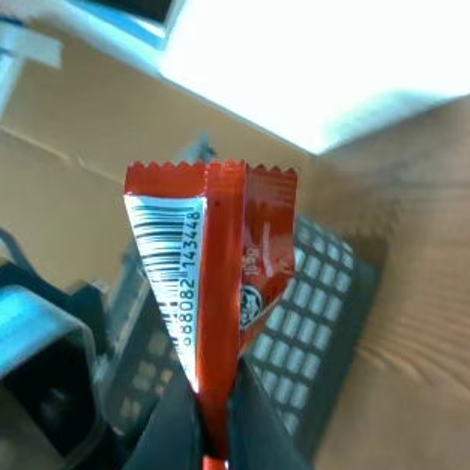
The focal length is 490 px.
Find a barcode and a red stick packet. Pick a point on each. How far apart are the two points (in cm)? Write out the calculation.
Barcode: at (164, 218), depth: about 8.9 cm
Red stick packet: at (210, 209), depth: about 8.6 cm
Gap in the image plane: about 0.9 cm
Depth gap = 8.9 - 8.6 = 0.3 cm
Straight-line distance = sqrt(gap in the image plane^2 + depth gap^2) = sqrt(0.9^2 + 0.3^2) = 0.9 cm
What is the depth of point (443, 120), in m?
0.622
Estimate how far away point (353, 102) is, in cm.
75.1
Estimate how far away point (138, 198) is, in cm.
9.2
